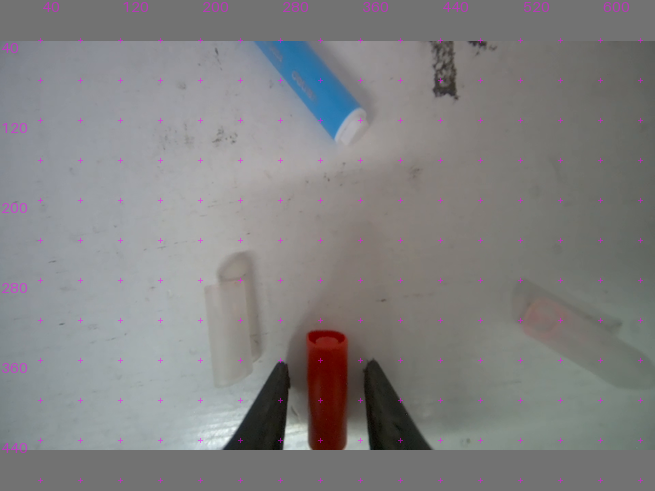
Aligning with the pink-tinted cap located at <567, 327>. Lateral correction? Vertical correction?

Shift 9.8 centimetres to the right and 1.7 centimetres up.

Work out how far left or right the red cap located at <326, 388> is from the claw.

Best guess: 0.1 centimetres to the right.

